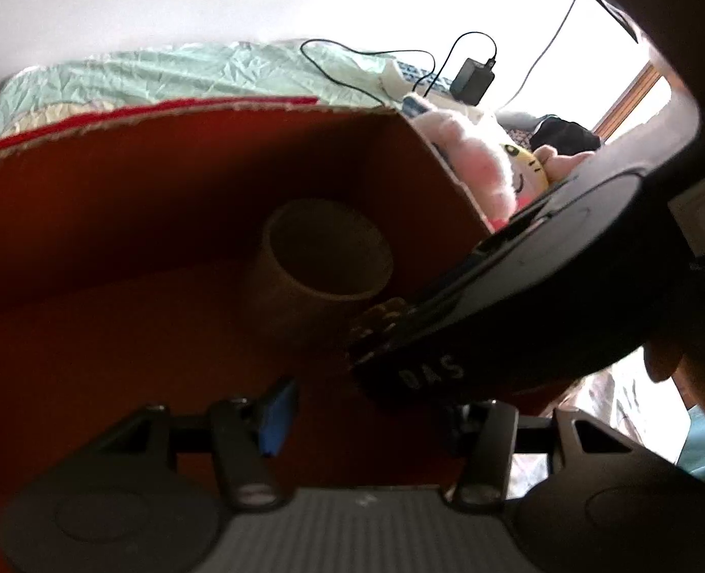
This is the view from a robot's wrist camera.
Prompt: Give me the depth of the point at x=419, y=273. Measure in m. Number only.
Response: 0.230

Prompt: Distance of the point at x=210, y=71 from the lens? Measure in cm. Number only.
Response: 39.9

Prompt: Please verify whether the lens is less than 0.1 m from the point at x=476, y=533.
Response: Yes

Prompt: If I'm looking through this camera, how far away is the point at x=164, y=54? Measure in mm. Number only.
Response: 393

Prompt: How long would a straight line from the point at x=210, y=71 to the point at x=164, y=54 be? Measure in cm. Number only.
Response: 8.3

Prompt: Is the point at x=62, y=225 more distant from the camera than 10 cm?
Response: Yes

